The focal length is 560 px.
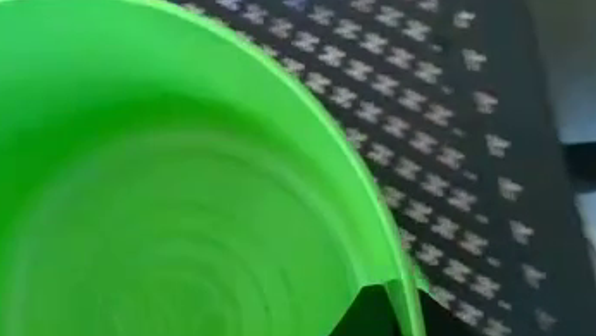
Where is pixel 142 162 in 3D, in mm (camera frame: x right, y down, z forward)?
(-39, -1, 146)

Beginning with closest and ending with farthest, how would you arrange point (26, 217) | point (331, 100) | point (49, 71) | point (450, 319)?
point (450, 319) < point (49, 71) < point (26, 217) < point (331, 100)

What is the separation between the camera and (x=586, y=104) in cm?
47.5

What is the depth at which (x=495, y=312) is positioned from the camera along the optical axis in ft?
0.637

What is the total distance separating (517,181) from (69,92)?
0.148 m

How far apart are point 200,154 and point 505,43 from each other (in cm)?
12.6

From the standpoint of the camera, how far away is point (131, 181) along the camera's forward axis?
14.7 centimetres

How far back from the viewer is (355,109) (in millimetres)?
214

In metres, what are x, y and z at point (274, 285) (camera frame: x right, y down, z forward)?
(-0.006, 0.029, 0.137)

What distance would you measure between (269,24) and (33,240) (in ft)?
0.392

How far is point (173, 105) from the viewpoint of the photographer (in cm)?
13.6

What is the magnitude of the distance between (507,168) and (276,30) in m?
0.102

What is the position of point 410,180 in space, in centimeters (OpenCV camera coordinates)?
(4.2, 0.5, 20.7)

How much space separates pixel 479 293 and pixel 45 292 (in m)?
0.141

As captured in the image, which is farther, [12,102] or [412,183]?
[412,183]

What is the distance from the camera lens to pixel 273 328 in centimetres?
13.7

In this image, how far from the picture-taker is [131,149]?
146 mm

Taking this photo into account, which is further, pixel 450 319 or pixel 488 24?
pixel 488 24

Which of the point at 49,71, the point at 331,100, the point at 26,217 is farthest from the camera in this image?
the point at 331,100

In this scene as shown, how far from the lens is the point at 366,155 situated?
0.211 meters

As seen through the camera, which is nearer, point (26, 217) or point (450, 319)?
point (450, 319)

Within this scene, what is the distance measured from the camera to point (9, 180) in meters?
0.146

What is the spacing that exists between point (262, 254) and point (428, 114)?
0.328 ft
